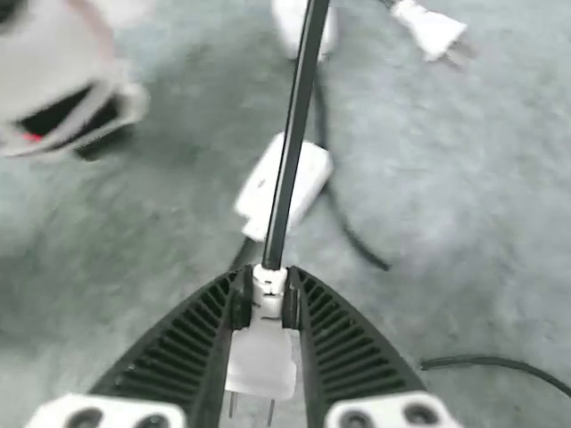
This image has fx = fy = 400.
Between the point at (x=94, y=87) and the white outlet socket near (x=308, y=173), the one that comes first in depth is the point at (x=94, y=87).
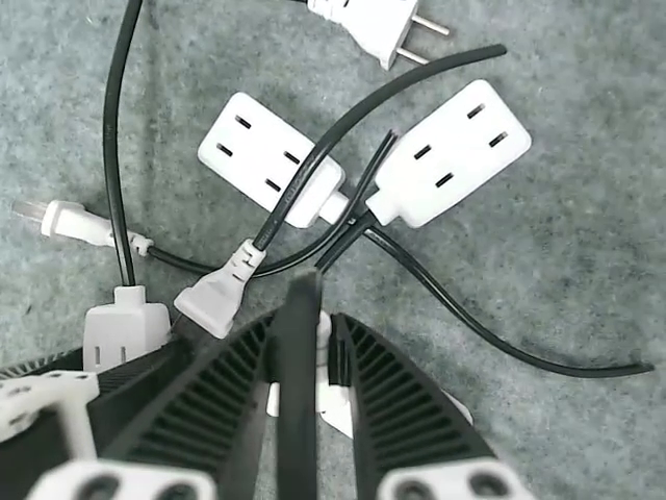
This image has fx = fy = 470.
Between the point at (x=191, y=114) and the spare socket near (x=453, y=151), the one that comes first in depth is the spare socket near (x=453, y=151).
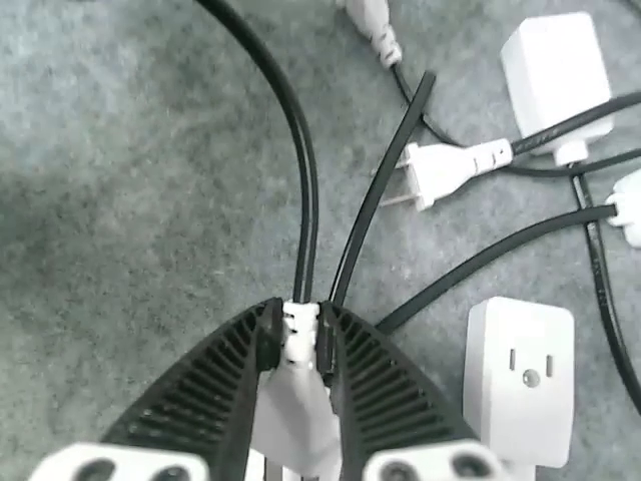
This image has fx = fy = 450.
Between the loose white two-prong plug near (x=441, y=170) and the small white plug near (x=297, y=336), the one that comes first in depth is the small white plug.
